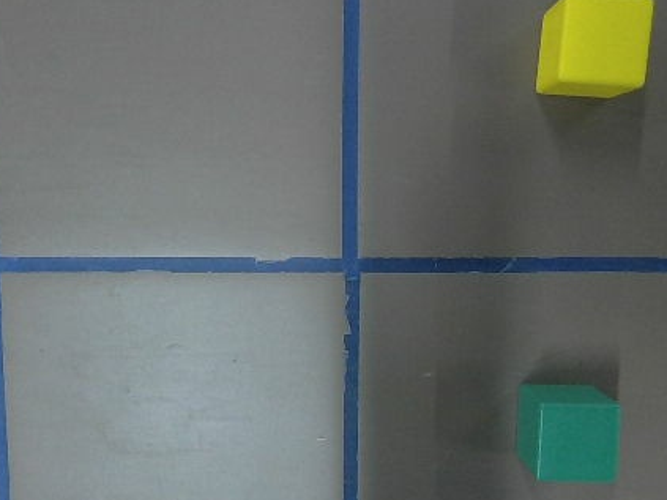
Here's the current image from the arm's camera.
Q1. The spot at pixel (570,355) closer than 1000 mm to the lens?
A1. Yes

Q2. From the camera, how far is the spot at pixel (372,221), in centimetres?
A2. 48.3 cm

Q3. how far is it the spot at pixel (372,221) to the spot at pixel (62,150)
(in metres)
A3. 0.209 m

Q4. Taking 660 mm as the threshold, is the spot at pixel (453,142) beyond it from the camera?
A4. No

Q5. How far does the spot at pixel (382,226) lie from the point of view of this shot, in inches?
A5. 19.0 in

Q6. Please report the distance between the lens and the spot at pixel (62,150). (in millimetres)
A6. 478 mm

